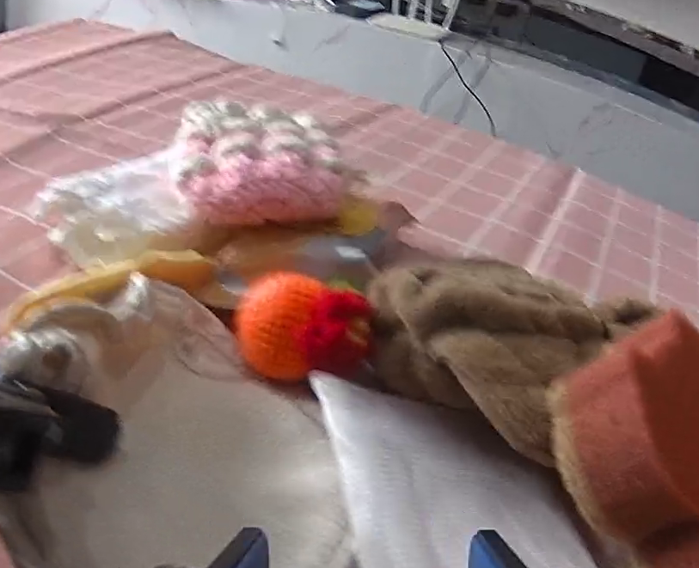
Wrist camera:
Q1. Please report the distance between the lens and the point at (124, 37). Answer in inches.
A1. 29.2 in.

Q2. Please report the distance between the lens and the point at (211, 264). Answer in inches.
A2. 11.0 in.

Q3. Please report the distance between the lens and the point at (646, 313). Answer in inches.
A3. 9.8 in.

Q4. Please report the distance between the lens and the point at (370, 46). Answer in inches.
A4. 63.1 in.

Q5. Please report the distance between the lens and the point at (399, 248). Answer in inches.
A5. 14.2 in.

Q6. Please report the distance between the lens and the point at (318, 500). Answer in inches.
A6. 7.8 in.

